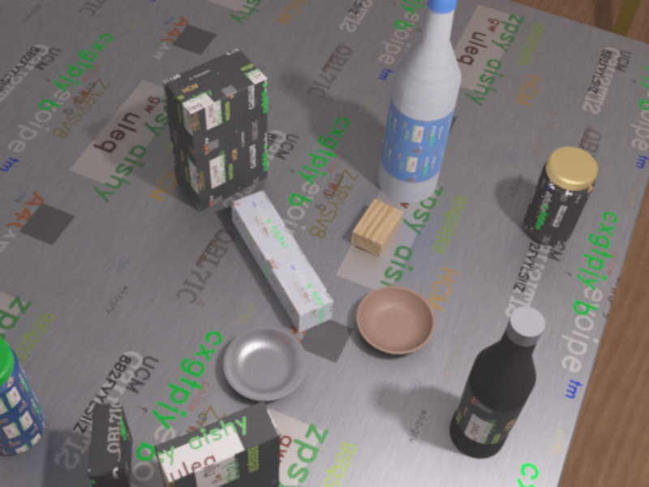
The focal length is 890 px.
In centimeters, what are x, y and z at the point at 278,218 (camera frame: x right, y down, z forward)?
(-5.4, -2.9, 106.1)

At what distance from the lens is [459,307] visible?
1.047 metres

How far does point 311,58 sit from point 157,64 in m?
0.217

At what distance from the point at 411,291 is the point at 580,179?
0.229m

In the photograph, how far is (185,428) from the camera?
3.088 ft

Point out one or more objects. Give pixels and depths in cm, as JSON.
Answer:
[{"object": "block", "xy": [376, 227], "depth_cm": 107.6}, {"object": "bottle", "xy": [420, 109], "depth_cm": 99.9}, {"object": "bowl", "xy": [396, 320], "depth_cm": 102.8}, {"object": "box", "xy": [109, 447], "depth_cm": 83.4}]

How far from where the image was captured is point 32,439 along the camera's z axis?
90.9 centimetres

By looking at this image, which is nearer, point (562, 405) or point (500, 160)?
point (562, 405)

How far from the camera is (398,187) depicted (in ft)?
3.657

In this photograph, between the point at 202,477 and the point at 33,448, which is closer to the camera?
the point at 202,477

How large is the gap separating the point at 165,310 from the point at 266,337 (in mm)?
123

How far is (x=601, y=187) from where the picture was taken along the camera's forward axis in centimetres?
116.6

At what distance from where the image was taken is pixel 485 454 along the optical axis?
0.927m

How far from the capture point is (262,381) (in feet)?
3.193

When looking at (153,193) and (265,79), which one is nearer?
(265,79)

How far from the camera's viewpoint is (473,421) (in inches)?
34.68

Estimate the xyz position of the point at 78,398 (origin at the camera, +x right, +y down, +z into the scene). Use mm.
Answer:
(-263, 165, 956)

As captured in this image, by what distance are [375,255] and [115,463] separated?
1.345ft
